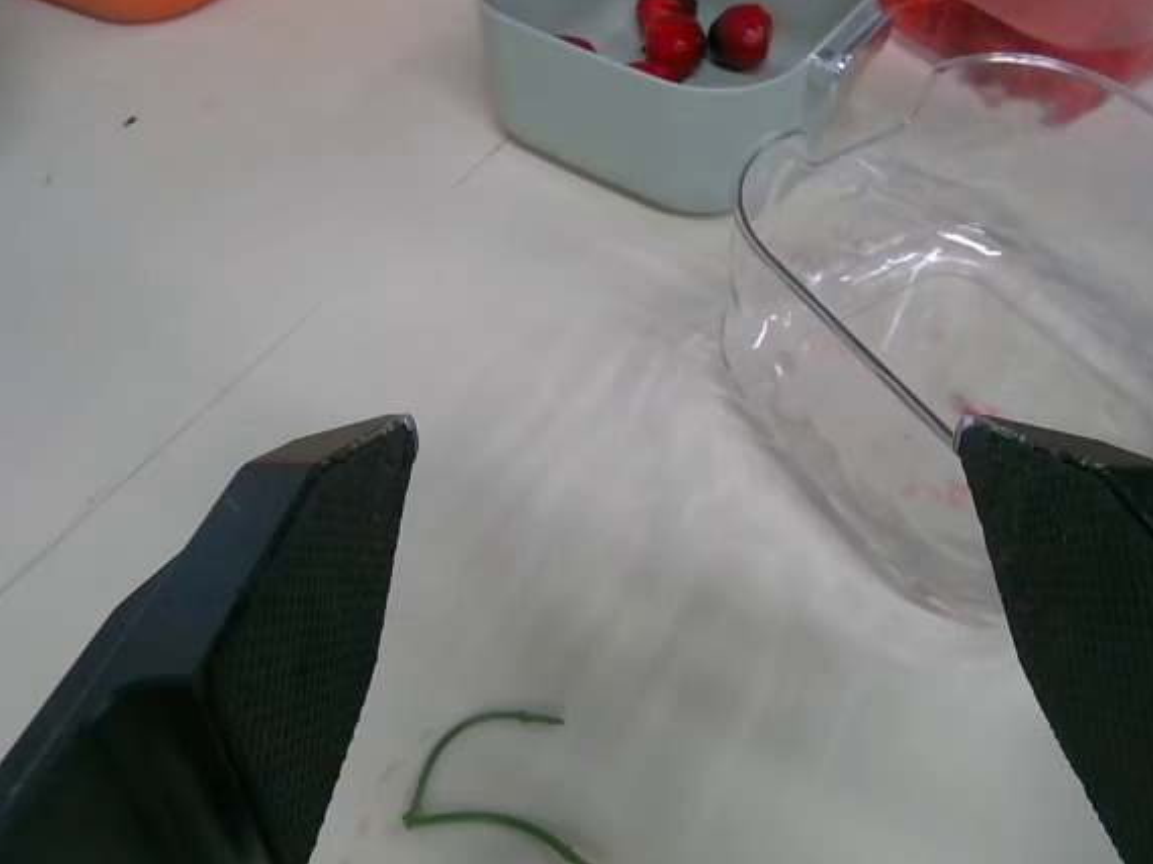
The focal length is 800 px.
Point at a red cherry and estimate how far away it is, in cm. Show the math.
Position in the image: (741, 33)
Edge pixels: (740, 5), (740, 69)
Apparent size = 69 - 5 = 64 px
Real size ~ 3.0 cm
Distance from the camera = focal length * real size / apparent size = 800 * 3.0 / 64 = 37.5 cm
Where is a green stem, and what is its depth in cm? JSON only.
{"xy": [413, 818], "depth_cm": 19.1}
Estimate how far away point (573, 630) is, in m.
0.22
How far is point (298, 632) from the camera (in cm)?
6.8
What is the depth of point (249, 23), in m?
0.42
